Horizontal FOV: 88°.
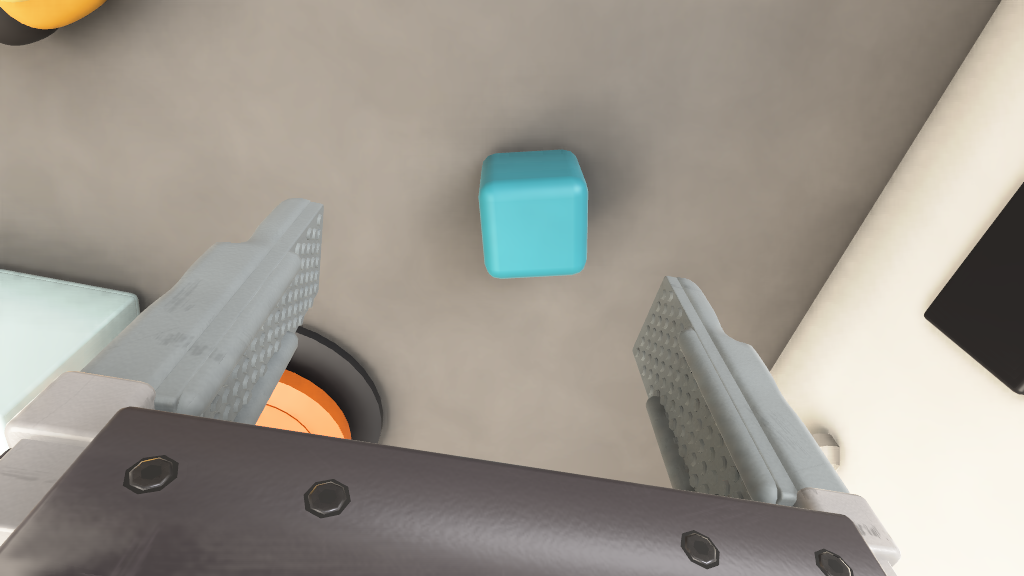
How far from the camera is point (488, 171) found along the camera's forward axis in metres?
0.227

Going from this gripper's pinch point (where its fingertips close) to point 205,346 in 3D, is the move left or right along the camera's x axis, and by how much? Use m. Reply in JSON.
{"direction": "left", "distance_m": 0.043}

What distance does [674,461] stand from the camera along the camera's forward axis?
0.122m

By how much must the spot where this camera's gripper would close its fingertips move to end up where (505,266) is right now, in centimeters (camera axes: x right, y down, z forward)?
(0.3, -0.8, 7.5)

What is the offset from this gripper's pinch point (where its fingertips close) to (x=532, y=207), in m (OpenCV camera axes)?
(0.014, -0.031, 0.061)

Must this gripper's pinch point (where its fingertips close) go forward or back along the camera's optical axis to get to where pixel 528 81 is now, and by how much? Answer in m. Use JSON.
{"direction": "forward", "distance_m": 0.084}

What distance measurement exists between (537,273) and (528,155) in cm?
5.5

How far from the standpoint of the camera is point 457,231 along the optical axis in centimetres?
27.4

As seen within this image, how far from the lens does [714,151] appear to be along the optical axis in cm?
25.5

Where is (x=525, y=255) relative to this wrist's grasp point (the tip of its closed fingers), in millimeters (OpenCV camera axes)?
(12, -12, 72)

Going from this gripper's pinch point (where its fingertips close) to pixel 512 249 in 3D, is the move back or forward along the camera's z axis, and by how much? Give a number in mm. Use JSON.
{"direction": "forward", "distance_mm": 71}

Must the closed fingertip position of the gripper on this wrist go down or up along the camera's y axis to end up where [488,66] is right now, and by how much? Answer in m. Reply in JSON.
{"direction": "up", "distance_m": 0.095}

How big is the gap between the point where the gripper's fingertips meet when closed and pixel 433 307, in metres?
0.150

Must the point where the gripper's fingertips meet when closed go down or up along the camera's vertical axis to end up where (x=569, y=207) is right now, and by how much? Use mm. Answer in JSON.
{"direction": "up", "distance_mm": 31}

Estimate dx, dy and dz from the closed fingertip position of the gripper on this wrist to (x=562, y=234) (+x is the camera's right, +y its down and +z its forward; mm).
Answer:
(27, -21, 67)

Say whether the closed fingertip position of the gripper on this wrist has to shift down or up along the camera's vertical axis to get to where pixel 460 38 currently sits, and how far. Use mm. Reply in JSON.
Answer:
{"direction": "up", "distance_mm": 105}

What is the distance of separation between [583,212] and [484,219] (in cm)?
4.1

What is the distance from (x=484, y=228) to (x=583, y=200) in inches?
1.66

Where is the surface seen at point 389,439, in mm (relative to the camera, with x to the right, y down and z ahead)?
(-80, 99, 350)

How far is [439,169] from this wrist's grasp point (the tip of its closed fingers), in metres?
0.122
